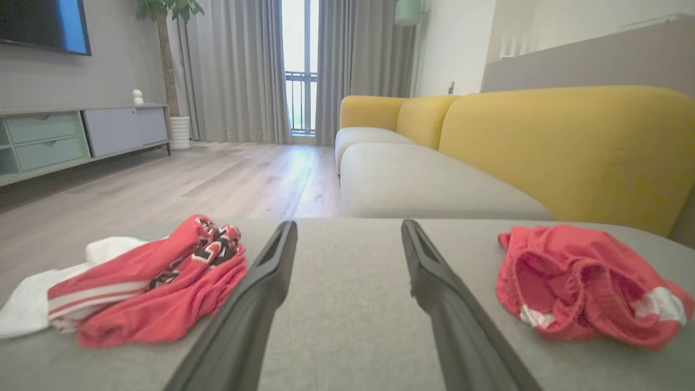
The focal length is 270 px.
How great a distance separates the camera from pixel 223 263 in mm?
282

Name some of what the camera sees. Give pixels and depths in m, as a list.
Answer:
- curtains [238,71]: 3.409 m
- cabinet [49,135]: 1.465 m

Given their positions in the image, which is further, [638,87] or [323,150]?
[323,150]

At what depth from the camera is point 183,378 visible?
52 millimetres

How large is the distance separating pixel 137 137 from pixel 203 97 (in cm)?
156.1

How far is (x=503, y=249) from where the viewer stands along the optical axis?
0.387 metres

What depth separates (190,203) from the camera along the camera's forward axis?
1512mm

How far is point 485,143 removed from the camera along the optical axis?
116.6cm

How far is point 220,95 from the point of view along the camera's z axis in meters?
3.494

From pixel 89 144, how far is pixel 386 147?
1.982 m

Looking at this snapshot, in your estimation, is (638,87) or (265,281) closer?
(265,281)

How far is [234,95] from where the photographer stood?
3.515 m

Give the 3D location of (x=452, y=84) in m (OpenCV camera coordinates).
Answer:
(0.901, -1.053, 2.257)

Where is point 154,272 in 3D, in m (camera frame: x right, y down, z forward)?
(-0.188, 0.064, 0.254)

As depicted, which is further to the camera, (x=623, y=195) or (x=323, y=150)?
(x=323, y=150)

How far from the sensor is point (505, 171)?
1.009 m

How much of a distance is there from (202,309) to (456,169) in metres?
0.968

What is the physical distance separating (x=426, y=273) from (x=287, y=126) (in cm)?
386.8
